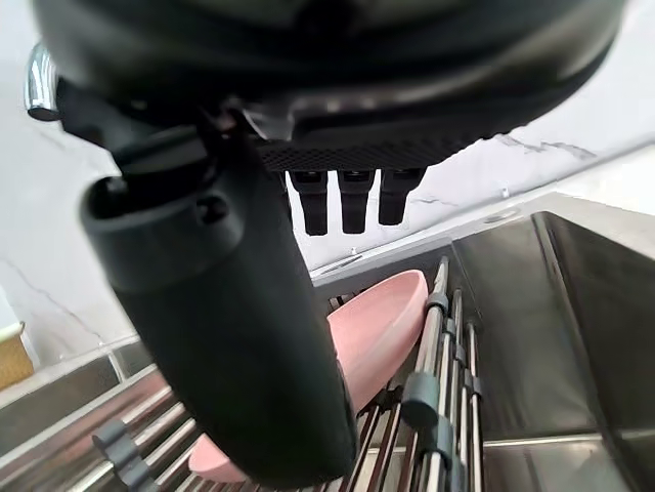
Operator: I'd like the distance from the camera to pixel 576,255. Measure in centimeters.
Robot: 17.5 cm
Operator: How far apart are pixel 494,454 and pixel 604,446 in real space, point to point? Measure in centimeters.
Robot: 8.4 cm
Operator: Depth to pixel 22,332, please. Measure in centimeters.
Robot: 86.5 cm
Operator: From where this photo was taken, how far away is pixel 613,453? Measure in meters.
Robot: 0.218 m
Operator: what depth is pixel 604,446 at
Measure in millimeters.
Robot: 226 mm
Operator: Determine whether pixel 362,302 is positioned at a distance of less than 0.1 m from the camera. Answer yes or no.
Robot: no
